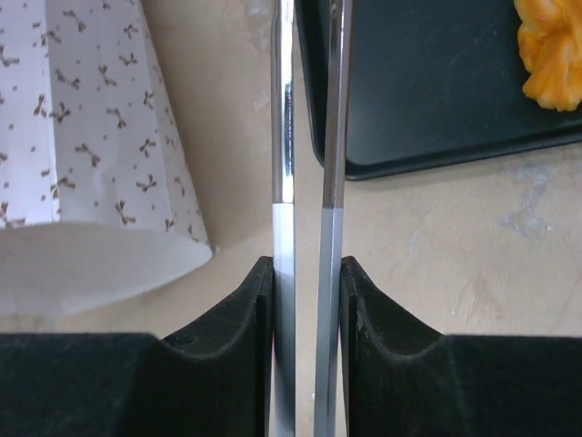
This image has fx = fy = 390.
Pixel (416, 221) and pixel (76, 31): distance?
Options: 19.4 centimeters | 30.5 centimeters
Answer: 30.5 centimeters
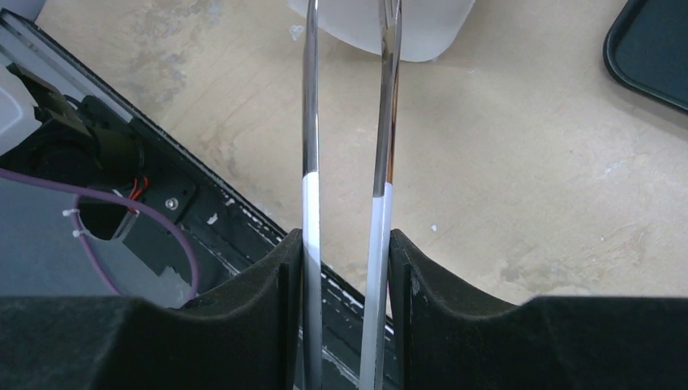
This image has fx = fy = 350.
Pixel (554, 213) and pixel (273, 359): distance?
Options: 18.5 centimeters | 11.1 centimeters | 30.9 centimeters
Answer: 30.9 centimeters
